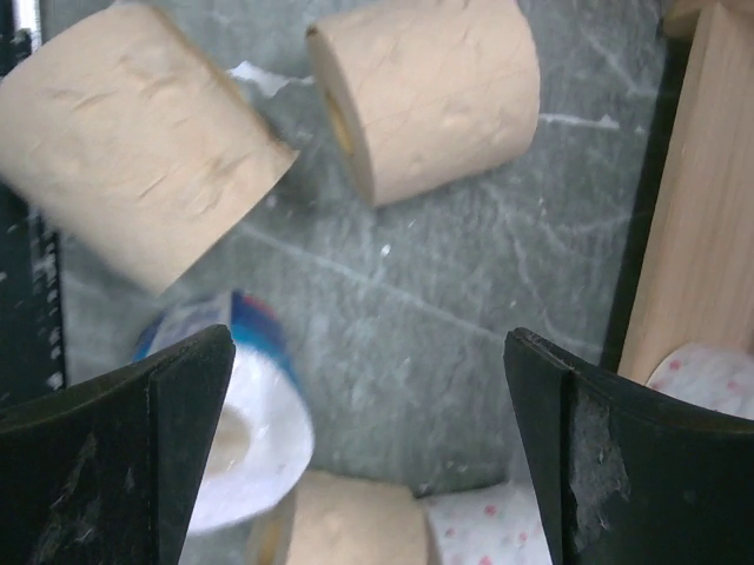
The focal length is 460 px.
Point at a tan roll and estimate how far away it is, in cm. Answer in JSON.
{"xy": [137, 146], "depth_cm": 21.0}
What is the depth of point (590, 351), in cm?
45.4
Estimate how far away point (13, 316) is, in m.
0.30
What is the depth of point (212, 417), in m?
0.13
